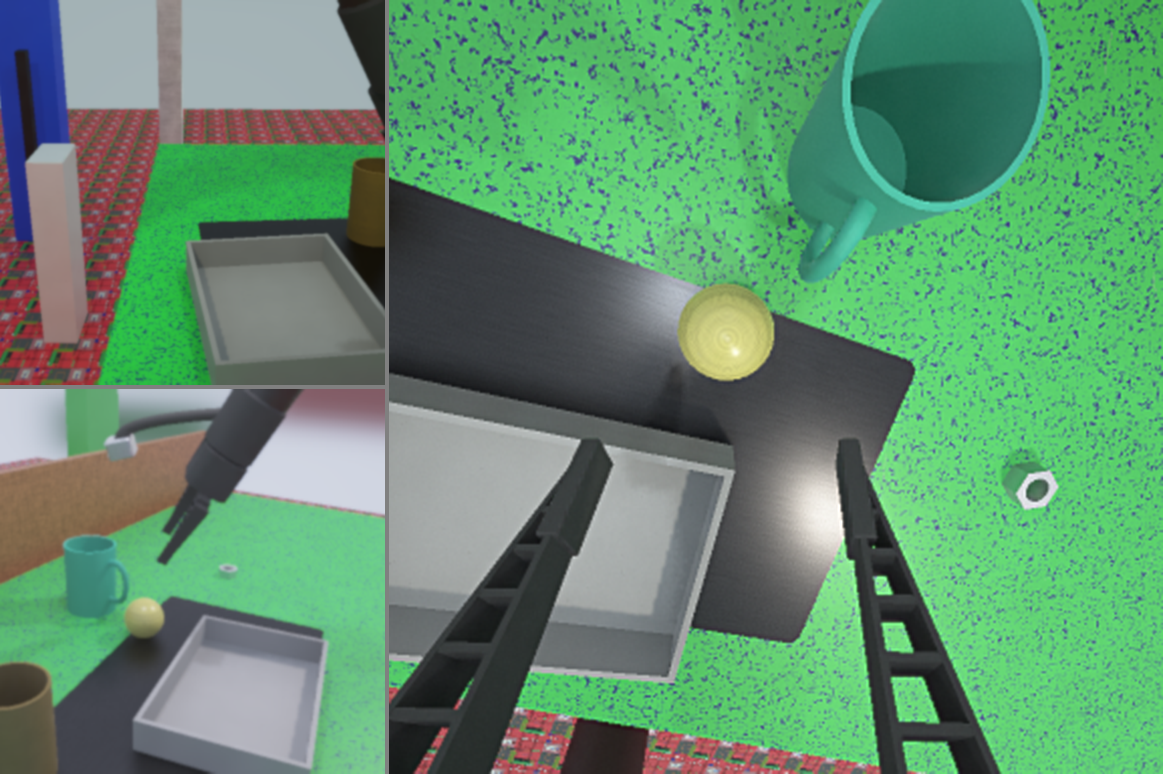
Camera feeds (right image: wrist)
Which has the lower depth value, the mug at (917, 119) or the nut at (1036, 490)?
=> mug
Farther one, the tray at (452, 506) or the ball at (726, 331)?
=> tray
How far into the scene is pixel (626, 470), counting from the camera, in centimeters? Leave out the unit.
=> 26.3
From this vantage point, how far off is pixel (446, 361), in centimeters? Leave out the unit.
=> 23.1
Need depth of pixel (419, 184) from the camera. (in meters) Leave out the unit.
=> 0.206
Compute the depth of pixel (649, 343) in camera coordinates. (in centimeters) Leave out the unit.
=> 24.6
